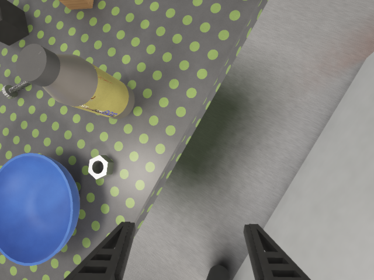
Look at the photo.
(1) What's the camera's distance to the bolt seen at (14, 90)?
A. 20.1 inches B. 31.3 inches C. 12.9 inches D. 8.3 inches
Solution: C
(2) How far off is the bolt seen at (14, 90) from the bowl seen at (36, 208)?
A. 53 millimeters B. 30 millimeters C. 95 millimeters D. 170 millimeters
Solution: D
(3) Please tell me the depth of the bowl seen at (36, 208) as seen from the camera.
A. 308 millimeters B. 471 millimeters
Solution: A
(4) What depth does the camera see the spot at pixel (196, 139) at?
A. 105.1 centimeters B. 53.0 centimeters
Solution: A
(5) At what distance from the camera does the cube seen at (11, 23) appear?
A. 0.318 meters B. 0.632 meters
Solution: A
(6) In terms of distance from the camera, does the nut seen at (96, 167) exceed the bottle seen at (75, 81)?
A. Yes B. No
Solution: A
